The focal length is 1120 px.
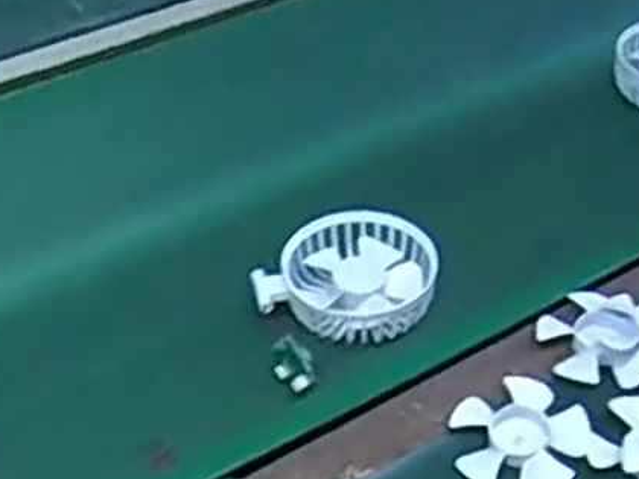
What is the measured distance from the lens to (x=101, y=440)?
1.985 feet

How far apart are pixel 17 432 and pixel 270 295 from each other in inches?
6.12

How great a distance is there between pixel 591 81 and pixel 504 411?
353mm

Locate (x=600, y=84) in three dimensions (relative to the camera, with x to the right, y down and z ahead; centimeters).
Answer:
(21.1, -11.7, 84.0)

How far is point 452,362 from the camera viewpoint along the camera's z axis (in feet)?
2.068

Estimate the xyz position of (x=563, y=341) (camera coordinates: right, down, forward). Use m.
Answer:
(0.139, 0.058, 0.628)

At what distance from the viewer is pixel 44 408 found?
0.614 metres

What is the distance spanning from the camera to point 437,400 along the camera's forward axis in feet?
1.995

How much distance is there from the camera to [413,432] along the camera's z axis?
59.2cm

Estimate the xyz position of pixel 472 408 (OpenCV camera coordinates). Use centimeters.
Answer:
(8.2, 9.1, 59.5)

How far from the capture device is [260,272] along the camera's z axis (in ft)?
2.188

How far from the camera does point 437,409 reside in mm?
603

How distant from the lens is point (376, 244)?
0.690m

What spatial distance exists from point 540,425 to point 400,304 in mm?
116

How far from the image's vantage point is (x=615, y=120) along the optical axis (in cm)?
84.9
